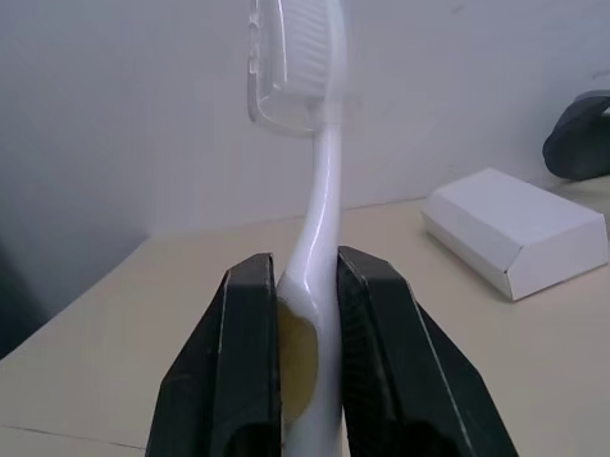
**Question:** The spot at pixel (312,234) or the toothbrush, farther from camera? Write 'skip' for anything that's not in the picture.
**Answer:** That would be the toothbrush.

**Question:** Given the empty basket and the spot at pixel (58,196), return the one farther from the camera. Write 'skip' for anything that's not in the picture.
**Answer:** skip

**Question:** What's the depth to the spot at pixel (3,95)? Answer in centimetres.
**Answer:** 77.2 centimeters or so.

**Question:** Please compute the straight-line distance between the spot at pixel (561,291) and the spot at pixel (14,220). Answer in centimetres.
**Answer:** Straight line: 81.1 centimeters.

